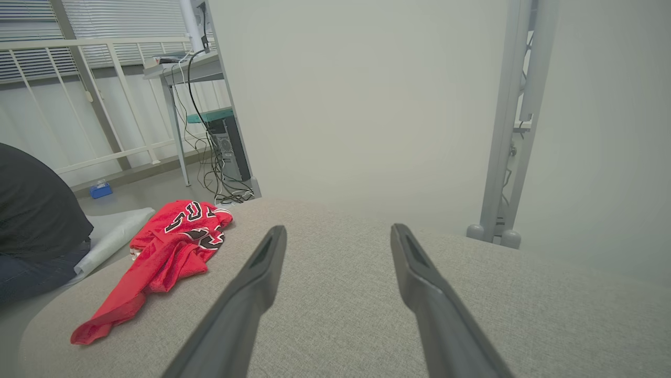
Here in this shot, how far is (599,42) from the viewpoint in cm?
38.4

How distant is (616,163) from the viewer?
0.430 meters

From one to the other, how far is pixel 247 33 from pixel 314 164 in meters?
0.484

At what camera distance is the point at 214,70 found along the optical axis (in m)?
1.148

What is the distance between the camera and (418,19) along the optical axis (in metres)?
0.529

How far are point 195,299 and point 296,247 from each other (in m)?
0.148

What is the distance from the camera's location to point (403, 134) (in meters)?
0.658

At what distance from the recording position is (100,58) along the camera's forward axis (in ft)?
6.569

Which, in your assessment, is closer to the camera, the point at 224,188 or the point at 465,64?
the point at 465,64

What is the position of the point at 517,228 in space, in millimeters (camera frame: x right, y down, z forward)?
(422, 42, 590)

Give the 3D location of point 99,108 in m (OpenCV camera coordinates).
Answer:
(-1.974, -0.852, 2.099)

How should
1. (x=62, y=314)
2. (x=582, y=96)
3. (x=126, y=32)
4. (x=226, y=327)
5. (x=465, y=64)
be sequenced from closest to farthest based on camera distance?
1. (x=226, y=327)
2. (x=62, y=314)
3. (x=582, y=96)
4. (x=465, y=64)
5. (x=126, y=32)

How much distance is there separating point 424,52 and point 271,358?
2.042 ft

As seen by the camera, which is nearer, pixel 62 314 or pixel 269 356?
pixel 269 356

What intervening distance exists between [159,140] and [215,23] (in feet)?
6.470

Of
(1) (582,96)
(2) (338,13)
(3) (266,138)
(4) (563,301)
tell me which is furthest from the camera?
(3) (266,138)

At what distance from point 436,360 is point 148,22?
3055mm

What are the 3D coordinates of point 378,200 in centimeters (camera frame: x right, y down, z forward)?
(13.4, -2.9, 80.1)

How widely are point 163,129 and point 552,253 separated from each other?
2.970 meters

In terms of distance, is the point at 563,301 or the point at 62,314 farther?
the point at 62,314

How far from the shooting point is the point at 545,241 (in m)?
0.560

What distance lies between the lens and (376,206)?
2.679 ft

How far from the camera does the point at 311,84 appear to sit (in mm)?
775
